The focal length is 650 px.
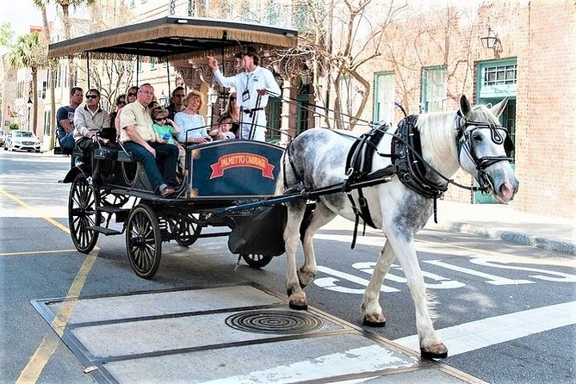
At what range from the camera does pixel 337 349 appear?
5.36 meters

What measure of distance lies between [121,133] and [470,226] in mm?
8316

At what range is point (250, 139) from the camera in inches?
326

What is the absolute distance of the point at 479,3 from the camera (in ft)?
59.7

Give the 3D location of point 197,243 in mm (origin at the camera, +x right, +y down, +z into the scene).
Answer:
(-1489, 844, 10742)

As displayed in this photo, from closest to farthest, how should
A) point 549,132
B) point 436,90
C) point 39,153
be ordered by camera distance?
point 549,132
point 436,90
point 39,153

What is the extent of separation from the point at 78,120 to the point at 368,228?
603 centimetres

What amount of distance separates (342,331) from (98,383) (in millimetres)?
2237

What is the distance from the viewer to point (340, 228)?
13.1m

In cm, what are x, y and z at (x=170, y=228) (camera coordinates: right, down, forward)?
(-150, 46, 827)

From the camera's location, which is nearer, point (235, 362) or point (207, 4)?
point (235, 362)

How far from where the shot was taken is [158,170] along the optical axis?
7.97 metres

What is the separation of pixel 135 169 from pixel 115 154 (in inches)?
12.9

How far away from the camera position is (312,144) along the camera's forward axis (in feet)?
22.6

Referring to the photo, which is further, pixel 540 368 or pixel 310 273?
pixel 310 273

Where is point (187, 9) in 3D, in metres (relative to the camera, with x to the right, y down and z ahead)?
(-4.54, -8.20, 29.38)

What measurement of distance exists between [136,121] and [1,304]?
277 cm

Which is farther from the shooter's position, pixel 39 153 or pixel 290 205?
pixel 39 153

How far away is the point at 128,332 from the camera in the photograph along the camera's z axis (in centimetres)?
568

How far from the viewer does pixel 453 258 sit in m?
9.95

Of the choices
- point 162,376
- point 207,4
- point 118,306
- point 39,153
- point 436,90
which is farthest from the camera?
point 39,153

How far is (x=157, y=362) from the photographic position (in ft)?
16.3

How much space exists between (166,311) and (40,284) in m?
1.95
